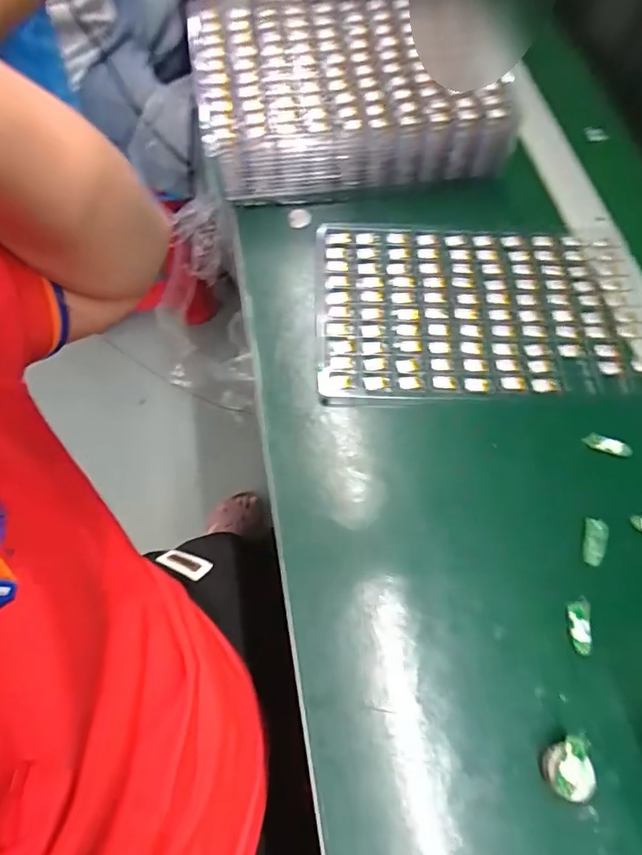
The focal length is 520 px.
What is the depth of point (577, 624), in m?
0.316
